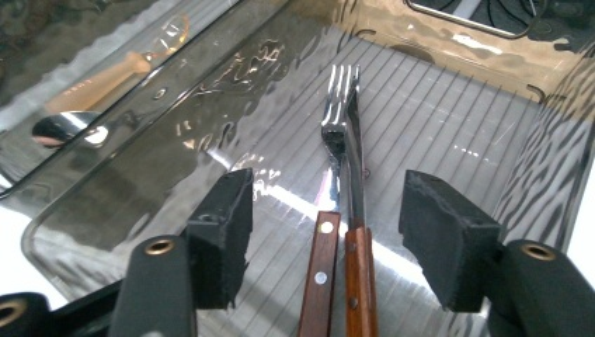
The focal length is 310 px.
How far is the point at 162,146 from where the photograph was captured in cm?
15.1

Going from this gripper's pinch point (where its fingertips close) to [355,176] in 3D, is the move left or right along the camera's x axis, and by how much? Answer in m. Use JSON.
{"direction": "right", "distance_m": 0.026}

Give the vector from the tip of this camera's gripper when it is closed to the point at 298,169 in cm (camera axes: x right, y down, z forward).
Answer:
(-0.8, -0.6, 8.4)

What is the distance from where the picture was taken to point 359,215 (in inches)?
6.57

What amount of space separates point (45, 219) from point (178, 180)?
0.217 feet

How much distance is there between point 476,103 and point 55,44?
335mm

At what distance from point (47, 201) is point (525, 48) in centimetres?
28.1

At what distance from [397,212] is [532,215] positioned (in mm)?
66

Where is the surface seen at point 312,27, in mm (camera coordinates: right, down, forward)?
(10, -97, 210)

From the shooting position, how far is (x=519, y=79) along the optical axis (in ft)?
0.690

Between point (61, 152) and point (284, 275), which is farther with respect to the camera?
point (284, 275)

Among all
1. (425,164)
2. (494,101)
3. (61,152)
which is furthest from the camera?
(494,101)

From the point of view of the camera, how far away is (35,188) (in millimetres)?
122

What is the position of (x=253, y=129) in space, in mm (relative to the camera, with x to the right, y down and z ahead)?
(-29, -26, 202)

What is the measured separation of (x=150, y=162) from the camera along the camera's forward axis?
15.0 centimetres

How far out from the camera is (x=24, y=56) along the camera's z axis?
9.47 inches

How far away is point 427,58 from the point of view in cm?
23.6

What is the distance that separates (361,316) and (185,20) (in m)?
0.286

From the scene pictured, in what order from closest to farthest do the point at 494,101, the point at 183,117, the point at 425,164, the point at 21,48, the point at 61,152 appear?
the point at 61,152 < the point at 183,117 < the point at 425,164 < the point at 494,101 < the point at 21,48

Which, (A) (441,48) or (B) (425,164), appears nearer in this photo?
(B) (425,164)

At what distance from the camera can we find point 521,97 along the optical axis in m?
0.214

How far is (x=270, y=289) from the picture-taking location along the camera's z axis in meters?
0.163

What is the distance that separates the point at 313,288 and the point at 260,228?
5.2cm

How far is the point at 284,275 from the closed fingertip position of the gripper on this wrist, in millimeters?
76

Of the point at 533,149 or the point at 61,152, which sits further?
the point at 533,149

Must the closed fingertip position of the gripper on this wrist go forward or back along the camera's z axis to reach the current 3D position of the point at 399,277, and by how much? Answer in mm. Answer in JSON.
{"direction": "forward", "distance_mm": 49}

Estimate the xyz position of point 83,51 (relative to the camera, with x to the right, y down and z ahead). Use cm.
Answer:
(-19.1, -10.5, 27.0)
